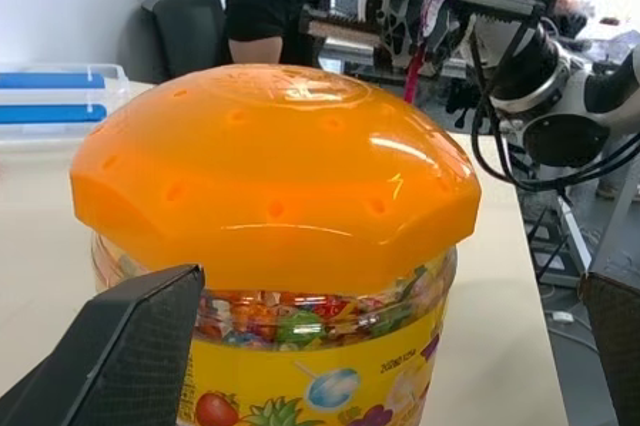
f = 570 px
Query: Looking at this photo, what's the depth of the orange dotted lid?
Result: I'd estimate 14.7 cm.
Query: how far the orange dotted lid @ (x=295, y=180) from the jar @ (x=315, y=344)
Result: 4.5 cm
Query: width of the orange dotted lid?
Result: 12.2 cm
